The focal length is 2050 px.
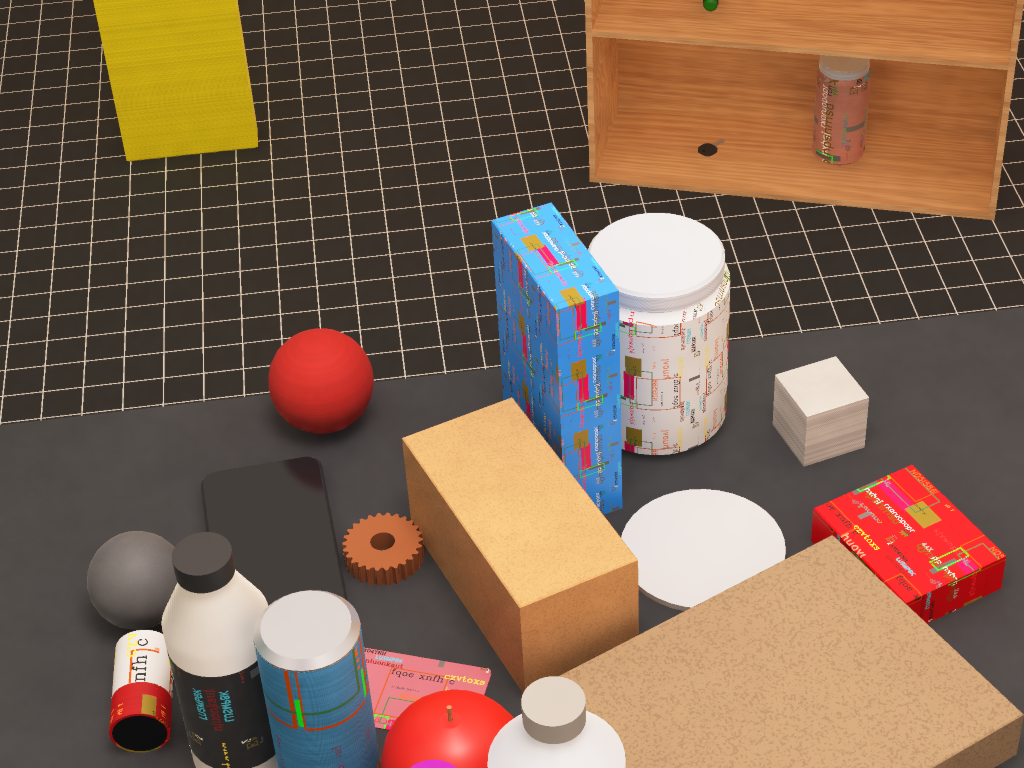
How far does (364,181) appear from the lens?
2.878 m

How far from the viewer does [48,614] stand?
1.205 meters

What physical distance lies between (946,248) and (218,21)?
1030mm

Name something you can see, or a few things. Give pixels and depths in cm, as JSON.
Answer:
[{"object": "jar", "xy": [668, 329], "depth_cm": 120.7}, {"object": "box", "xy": [521, 542], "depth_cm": 112.7}]

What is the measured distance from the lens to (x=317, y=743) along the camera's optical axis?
1.029m

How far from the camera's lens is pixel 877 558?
116.9cm

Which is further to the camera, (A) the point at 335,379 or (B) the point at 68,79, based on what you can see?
(B) the point at 68,79

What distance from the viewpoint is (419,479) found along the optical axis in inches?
46.89

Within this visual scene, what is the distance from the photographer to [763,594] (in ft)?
3.753

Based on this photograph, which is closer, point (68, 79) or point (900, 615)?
point (900, 615)

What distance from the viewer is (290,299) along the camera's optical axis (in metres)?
2.687

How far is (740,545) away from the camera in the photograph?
121.5 centimetres

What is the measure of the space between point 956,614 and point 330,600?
377 mm

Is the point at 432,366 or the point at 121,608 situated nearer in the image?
the point at 121,608

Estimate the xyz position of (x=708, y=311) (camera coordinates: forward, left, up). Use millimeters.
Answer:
(1212, -116, 43)

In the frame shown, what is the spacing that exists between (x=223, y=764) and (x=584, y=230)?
174.6 centimetres

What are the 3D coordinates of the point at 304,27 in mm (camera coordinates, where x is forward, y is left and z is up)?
(3193, 323, 555)

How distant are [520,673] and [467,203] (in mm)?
1744
